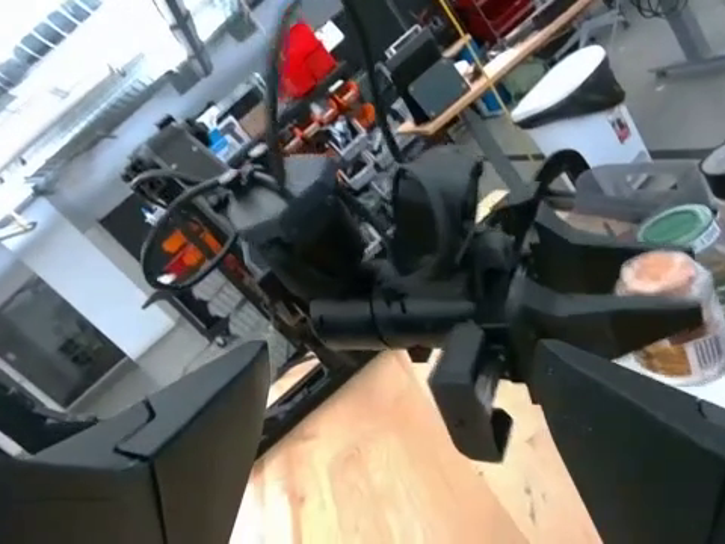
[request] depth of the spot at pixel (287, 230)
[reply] 0.259 meters
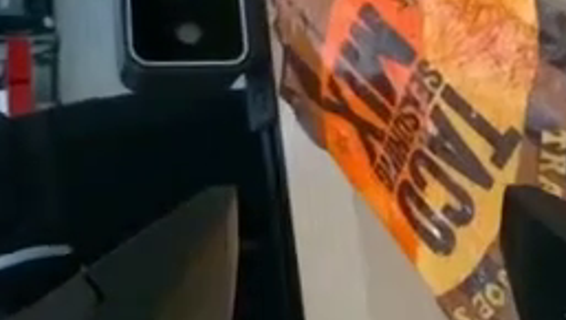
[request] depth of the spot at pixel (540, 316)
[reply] 0.093 meters
